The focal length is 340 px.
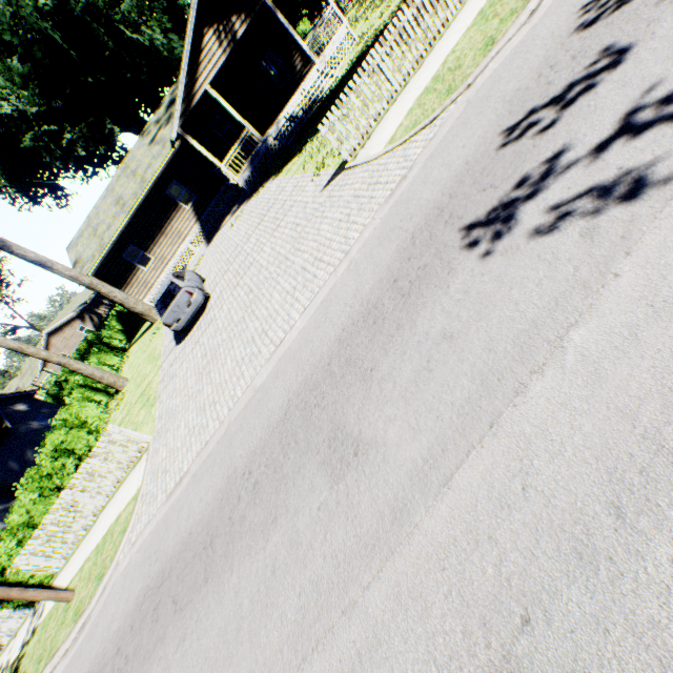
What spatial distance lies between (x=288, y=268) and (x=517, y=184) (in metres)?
5.87

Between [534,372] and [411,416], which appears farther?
[411,416]

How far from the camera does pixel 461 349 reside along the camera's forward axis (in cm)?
384

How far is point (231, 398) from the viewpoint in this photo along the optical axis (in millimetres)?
7602

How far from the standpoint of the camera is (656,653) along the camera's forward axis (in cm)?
190

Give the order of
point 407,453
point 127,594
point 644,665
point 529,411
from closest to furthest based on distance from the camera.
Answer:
point 644,665, point 529,411, point 407,453, point 127,594

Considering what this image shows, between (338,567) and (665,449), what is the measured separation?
3.10 metres

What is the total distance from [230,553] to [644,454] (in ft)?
16.9

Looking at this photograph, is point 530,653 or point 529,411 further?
point 529,411

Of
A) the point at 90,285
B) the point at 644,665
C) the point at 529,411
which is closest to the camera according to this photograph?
the point at 644,665

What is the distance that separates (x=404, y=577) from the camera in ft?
10.1

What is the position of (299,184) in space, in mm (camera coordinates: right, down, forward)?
(-1410, -5740, 12711)

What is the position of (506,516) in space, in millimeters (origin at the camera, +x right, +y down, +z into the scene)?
(1384, 1470, 2742)

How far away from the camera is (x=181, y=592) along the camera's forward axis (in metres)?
5.42

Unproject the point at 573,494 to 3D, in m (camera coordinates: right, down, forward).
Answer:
(1.76, 1.18, 2.50)

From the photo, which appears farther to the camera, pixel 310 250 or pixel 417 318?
pixel 310 250

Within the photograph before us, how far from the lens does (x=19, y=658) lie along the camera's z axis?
30.0 feet

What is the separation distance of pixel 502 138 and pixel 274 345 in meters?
5.49

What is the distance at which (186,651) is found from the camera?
466 centimetres

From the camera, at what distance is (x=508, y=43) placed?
21.2 ft

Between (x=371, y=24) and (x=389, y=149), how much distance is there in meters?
16.1

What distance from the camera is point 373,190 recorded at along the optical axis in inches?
296

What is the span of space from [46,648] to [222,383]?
7.60 meters
